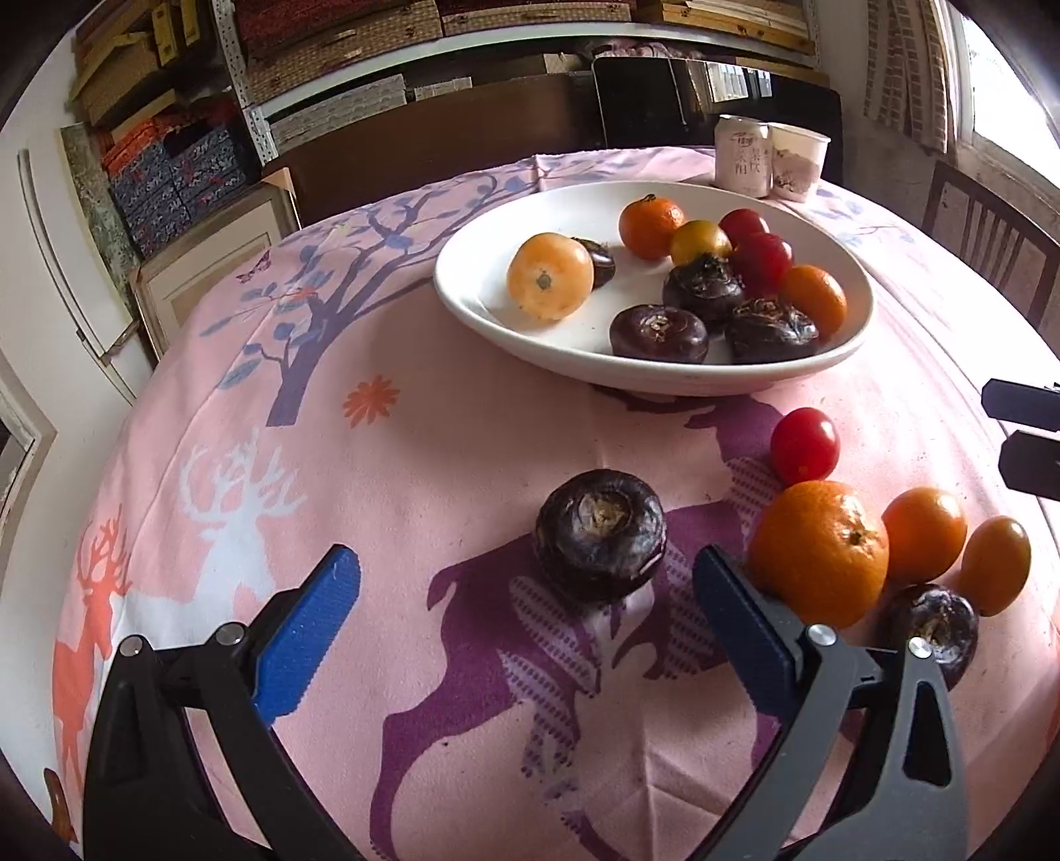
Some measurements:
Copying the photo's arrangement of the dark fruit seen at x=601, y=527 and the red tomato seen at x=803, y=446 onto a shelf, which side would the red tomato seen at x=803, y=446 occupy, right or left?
right
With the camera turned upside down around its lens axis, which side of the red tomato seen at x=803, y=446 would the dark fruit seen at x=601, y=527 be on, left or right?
right
